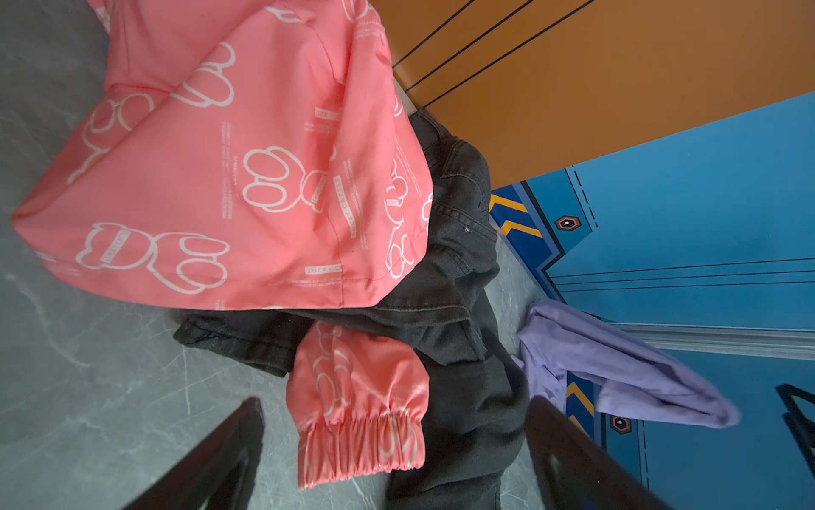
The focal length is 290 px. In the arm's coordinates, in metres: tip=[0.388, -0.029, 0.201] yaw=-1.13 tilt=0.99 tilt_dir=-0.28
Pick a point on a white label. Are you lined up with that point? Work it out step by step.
White label: at (312, 270)
Going straight down, the gripper lands at: (227, 360)
Offset right in the image ≈ 0.031 m
Offset up in the image ≈ 0.061 m
Image right, in the arm's axes = (cos(yaw), sin(yaw)) = (cos(-1.13), sin(-1.13)) = (0.427, -0.904)
Image up, in the arm's axes = (-sin(yaw), cos(yaw)) = (0.904, 0.427)
Move = offset right × image right + offset up × image up = 0.031 × (0.427, -0.904) + 0.061 × (0.904, 0.427) = (0.068, -0.002) m
Goal = tip + move = (0.388, -0.029) + (0.068, -0.002) = (0.456, -0.031) m
Distance to move = √(0.068² + (-0.002)²) = 0.068 m
Lined up (within 0.02 m)? 0.068 ≥ 0.02, so no
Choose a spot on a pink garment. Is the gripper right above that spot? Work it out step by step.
Pink garment: at (358, 379)
Going straight down, the gripper lands at: (227, 360)
Offset right in the image ≈ 0.052 m
Offset up in the image ≈ -0.008 m
Image right, in the arm's axes = (cos(yaw), sin(yaw)) = (cos(-1.13), sin(-1.13)) = (0.427, -0.904)
Image up, in the arm's axes = (-sin(yaw), cos(yaw)) = (0.904, 0.427)
Move = offset right × image right + offset up × image up = 0.052 × (0.427, -0.904) + (-0.008) × (0.904, 0.427) = (0.015, -0.050) m
Goal = tip + move = (0.388, -0.029) + (0.015, -0.050) = (0.403, -0.079) m
Distance to move = √(0.015² + (-0.050)²) = 0.052 m
Lined up (within 0.02 m)? 0.052 ≥ 0.02, so no
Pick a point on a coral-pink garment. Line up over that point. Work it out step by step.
Coral-pink garment: at (236, 186)
Going straight down, the gripper lands at: (227, 360)
Offset right in the image ≈ -0.026 m (measured parallel to the ground, though from here the point appears right of the landing spot)
Offset up in the image ≈ 0.101 m
Image right, in the arm's axes = (cos(yaw), sin(yaw)) = (cos(-1.13), sin(-1.13)) = (0.427, -0.904)
Image up, in the arm's axes = (-sin(yaw), cos(yaw)) = (0.904, 0.427)
Move = offset right × image right + offset up × image up = -0.026 × (0.427, -0.904) + 0.101 × (0.904, 0.427) = (0.080, 0.067) m
Goal = tip + move = (0.388, -0.029) + (0.080, 0.067) = (0.468, 0.038) m
Distance to move = √(0.080² + 0.067²) = 0.104 m
Lined up already (within 0.02 m)? 0.104 ≥ 0.02, so no
